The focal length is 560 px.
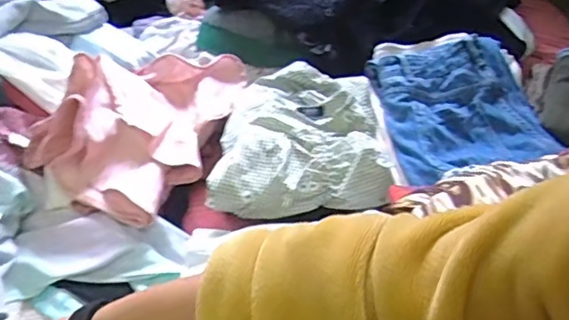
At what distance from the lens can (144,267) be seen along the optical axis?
2.600ft

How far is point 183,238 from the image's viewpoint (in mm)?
822

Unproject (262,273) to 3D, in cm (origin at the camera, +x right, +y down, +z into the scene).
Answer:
(-1.3, 6.7, 33.8)

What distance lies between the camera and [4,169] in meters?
0.792

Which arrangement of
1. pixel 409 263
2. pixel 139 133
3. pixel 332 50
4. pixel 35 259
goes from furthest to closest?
pixel 332 50 → pixel 139 133 → pixel 35 259 → pixel 409 263

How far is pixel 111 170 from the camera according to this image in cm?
84.6

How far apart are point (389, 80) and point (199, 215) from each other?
369 mm

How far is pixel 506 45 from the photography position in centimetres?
99.6

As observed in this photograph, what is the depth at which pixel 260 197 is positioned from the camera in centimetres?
79.4

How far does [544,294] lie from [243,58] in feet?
2.917

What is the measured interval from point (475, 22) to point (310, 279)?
2.797 ft

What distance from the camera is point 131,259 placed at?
788 mm

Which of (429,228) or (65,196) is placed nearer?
(429,228)

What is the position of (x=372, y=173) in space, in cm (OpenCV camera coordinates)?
(12.6, 1.9, 80.2)

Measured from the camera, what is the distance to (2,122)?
0.810 meters

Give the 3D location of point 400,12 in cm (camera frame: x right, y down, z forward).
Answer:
(21.9, -27.7, 104.8)

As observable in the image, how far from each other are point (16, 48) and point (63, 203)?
0.857 feet

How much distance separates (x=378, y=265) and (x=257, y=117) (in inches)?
23.83

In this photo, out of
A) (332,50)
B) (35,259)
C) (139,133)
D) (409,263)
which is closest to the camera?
(409,263)

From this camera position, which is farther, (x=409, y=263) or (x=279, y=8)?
(x=279, y=8)

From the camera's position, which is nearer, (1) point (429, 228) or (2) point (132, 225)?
(1) point (429, 228)

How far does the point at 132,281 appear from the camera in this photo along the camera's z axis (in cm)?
77.2

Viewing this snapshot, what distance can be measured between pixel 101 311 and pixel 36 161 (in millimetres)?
454
